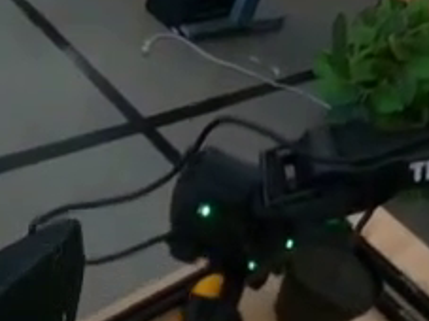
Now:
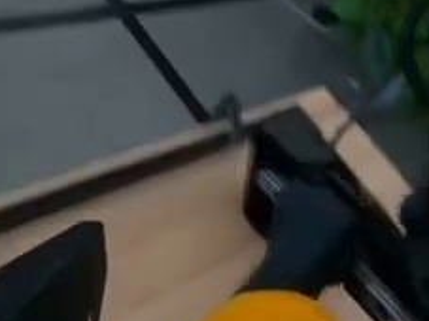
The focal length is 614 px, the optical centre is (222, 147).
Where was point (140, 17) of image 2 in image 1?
[161, 129]
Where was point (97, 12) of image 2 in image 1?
[117, 130]
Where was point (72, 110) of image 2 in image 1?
[105, 229]
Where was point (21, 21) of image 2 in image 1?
[47, 149]
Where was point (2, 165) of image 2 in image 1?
hidden
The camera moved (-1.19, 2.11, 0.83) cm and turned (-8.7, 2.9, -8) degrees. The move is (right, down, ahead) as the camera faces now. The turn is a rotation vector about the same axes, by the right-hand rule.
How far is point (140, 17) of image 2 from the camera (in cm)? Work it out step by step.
Same point in image 1: (161, 129)
Lens distortion: small
With the camera's turn undone = (161, 129) rotated by (8.7, -2.9, 8) degrees = (138, 24)
Disparity in y = 24 - 17 = 7 px, too small to triangulate
Depth by eye: about 232.8 cm
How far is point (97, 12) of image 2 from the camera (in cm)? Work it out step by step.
Same point in image 1: (117, 130)
Lens distortion: small
With the camera's turn undone = (117, 130) rotated by (8.7, -2.9, 8) degrees = (93, 18)
Disparity in y = 18 - 12 = 6 px, too small to triangulate
Depth by eye: about 223.6 cm
